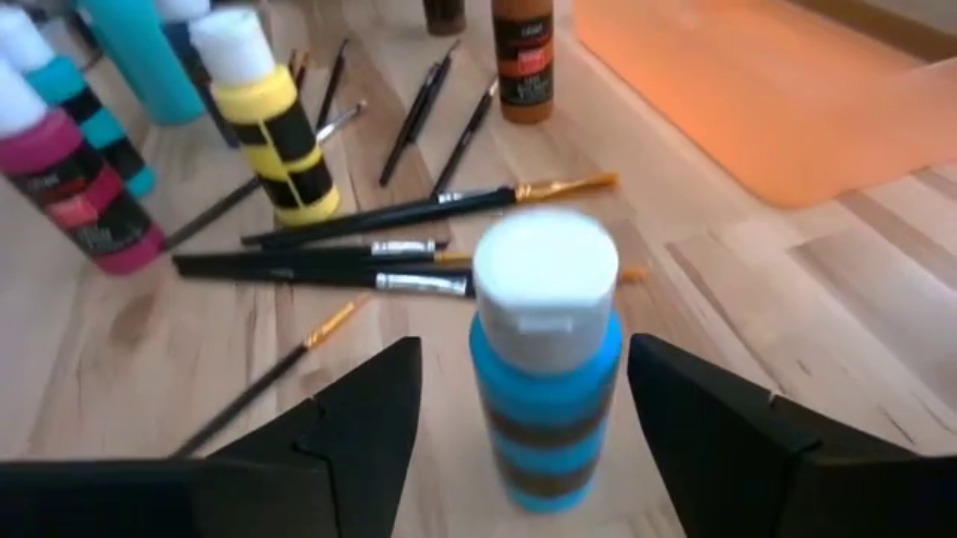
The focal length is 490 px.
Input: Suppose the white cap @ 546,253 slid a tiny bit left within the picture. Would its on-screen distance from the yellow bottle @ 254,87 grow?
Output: no
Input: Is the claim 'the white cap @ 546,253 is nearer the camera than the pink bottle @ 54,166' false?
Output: no
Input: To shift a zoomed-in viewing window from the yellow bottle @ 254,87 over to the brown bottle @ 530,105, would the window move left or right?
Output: right
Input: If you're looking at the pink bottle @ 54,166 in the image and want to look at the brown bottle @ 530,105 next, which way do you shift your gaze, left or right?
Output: right
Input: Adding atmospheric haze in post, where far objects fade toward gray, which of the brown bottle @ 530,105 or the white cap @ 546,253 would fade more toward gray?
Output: the brown bottle
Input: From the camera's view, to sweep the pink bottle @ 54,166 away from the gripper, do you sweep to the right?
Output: no
